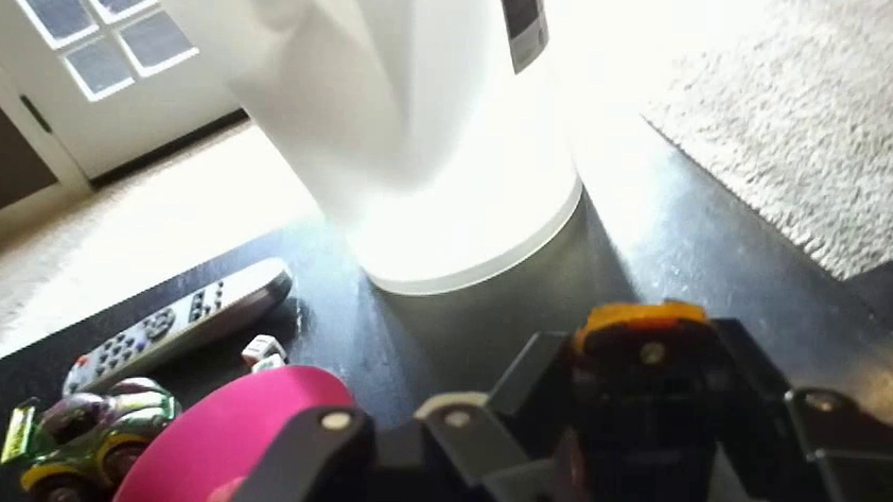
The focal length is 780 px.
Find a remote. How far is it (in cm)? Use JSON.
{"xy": [210, 313], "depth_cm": 51.1}
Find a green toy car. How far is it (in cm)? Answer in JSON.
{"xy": [77, 451], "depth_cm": 41.9}
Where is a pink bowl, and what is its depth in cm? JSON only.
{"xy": [205, 451], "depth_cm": 38.5}
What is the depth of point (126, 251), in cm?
210.2
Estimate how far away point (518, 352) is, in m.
0.410
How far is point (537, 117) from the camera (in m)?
0.446
